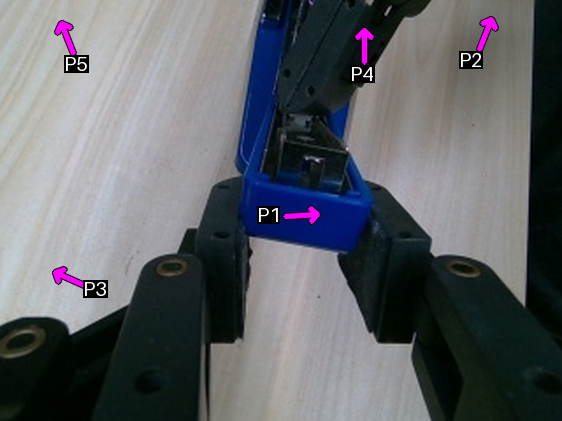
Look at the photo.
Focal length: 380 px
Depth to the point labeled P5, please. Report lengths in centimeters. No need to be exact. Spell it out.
twenty-one centimetres
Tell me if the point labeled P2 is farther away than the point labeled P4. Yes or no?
yes
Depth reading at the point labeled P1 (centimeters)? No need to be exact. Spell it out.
eight centimetres
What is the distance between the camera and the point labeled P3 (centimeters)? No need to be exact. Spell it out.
sixteen centimetres
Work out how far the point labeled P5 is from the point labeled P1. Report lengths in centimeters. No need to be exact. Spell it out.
twenty-one centimetres
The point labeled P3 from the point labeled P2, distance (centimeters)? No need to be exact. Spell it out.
twenty-eight centimetres
